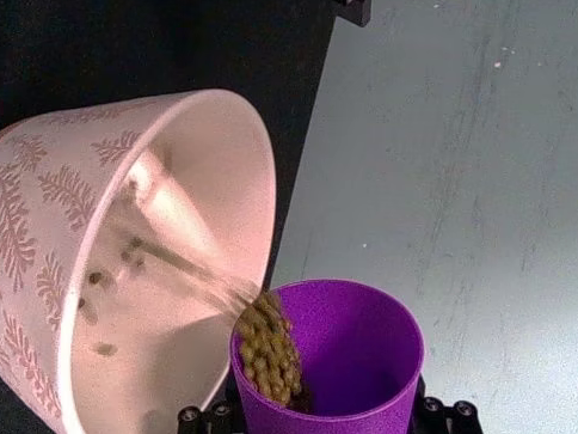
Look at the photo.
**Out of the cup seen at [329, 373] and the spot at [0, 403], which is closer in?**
the cup seen at [329, 373]

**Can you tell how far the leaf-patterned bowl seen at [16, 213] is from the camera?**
~5.1 inches

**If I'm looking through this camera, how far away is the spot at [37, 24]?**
~6.7 inches

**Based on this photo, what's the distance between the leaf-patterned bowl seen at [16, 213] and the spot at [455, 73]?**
~29.0 inches

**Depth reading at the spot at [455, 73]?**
~29.1 inches

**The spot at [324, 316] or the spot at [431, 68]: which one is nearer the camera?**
the spot at [324, 316]

